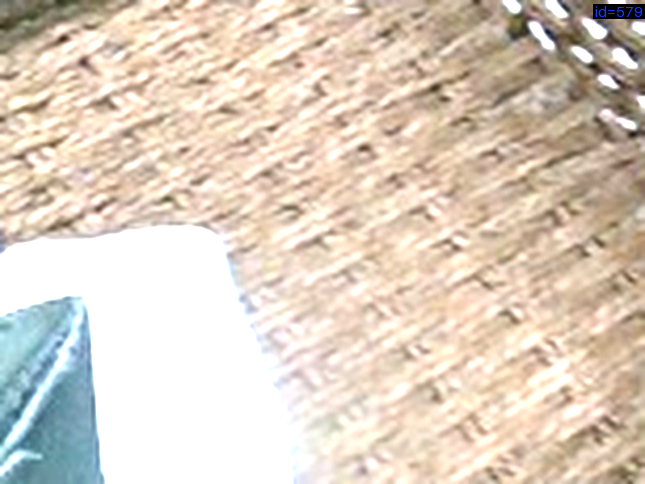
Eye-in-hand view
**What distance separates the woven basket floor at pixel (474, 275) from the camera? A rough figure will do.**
9in

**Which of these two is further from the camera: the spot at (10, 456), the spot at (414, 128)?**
the spot at (414, 128)

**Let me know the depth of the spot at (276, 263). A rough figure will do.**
9in

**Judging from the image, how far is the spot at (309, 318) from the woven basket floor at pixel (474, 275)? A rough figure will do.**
2in

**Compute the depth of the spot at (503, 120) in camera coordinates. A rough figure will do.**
10in

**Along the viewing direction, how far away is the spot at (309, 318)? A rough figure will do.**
9in

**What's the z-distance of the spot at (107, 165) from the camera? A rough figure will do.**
9in

